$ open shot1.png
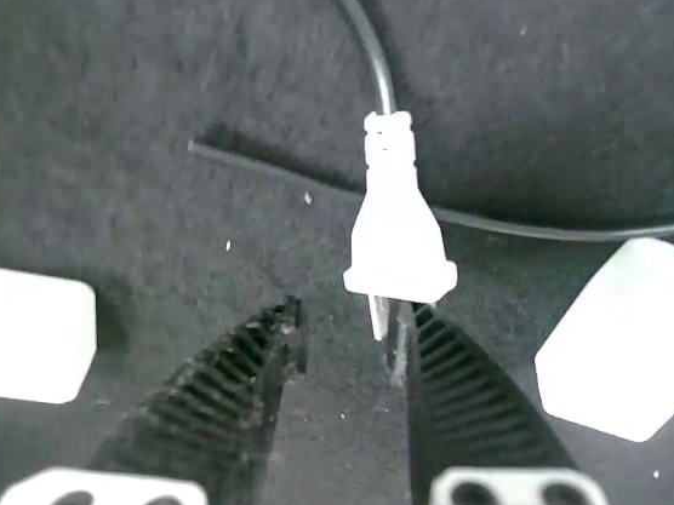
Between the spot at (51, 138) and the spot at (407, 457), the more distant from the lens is the spot at (407, 457).
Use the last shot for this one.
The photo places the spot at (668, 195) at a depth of 12.5 cm.
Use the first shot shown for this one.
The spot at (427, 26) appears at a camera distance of 10.5 cm.
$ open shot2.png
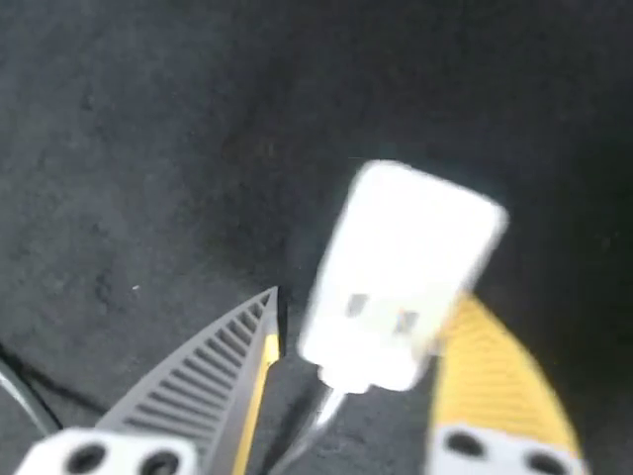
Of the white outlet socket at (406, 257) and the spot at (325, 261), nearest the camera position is the white outlet socket at (406, 257).
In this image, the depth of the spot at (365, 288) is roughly 10.6 cm.
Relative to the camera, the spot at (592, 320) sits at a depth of 11.9 cm.
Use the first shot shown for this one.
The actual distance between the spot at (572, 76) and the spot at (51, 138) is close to 11.3 cm.
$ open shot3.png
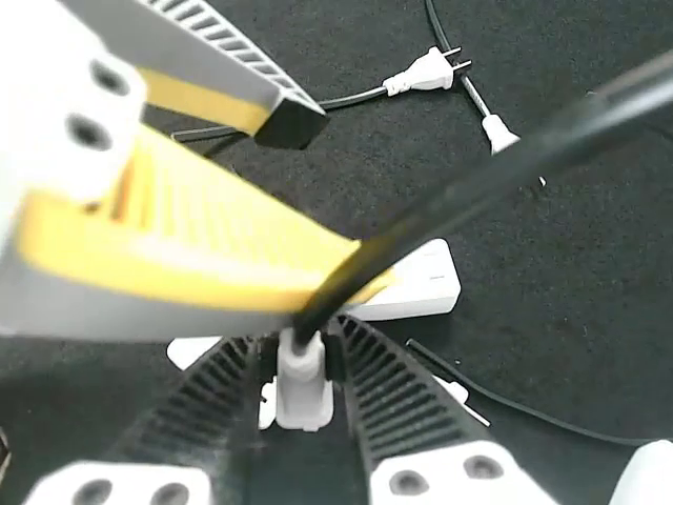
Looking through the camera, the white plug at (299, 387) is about 11.6 cm away.
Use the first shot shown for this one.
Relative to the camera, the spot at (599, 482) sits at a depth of 19.7 cm.
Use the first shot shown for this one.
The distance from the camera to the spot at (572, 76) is 10.9 cm.
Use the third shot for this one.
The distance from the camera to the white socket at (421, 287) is 20.2 cm.
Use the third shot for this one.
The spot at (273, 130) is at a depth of 11.4 cm.
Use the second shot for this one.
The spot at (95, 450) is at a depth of 7.3 cm.
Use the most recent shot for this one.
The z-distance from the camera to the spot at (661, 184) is 26.0 cm.
